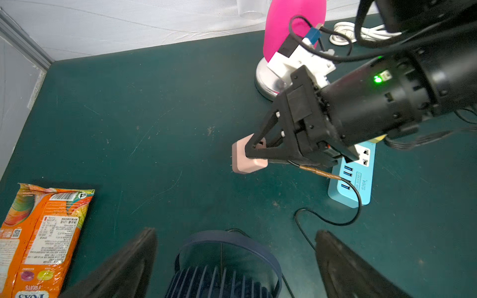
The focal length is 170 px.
In the photo, the power strip seen at x=356, y=171 is found to the right of the gripper.
In the gripper's forward direction, the gap from the tips to the power strip seen at x=356, y=171 measures 0.162 meters.
The distance from the fingertips to the pale pink plug block seen at x=244, y=165 is 0.116 meters.
